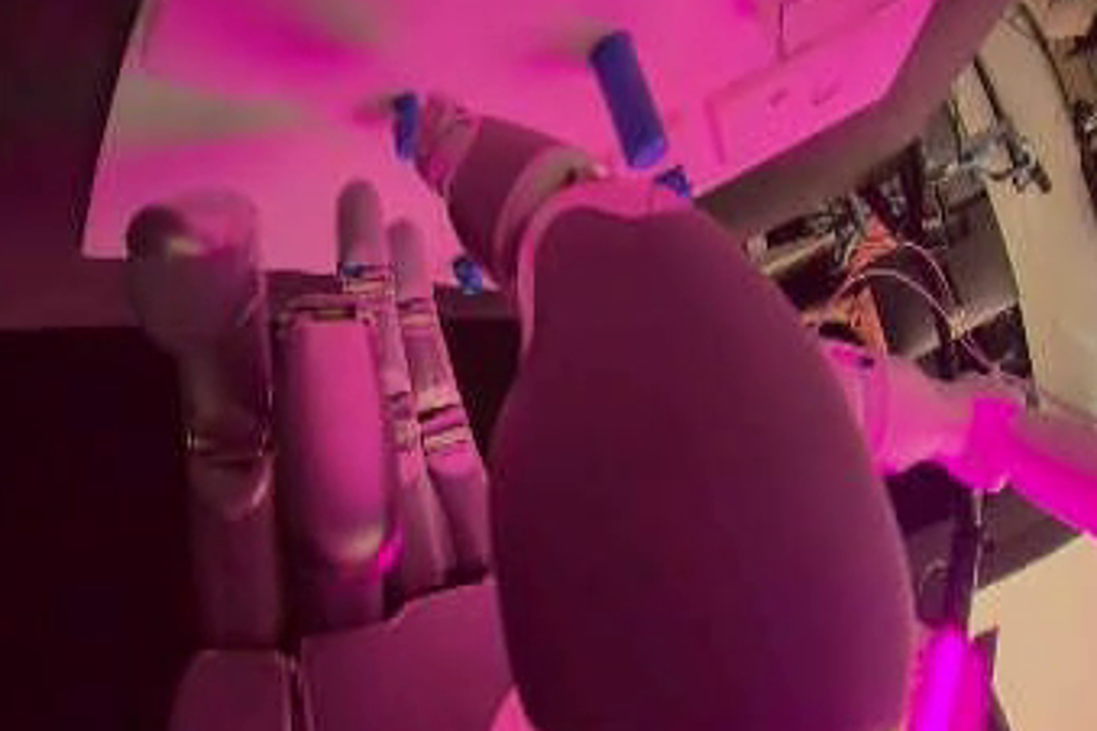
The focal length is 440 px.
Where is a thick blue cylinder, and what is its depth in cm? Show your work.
Location: (616, 66)
Endpoints: (605, 36), (652, 164)
Apparent span = sqrt((652 - 605)**2 + (164 - 36)**2) = 136 px
Real span ~ 4.1 cm
Depth = focal length * real span / apparent span = 440 * 4.1 / 136 = 13.3 cm
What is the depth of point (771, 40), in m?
0.150
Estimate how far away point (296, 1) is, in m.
0.091
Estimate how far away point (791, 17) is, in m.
0.137
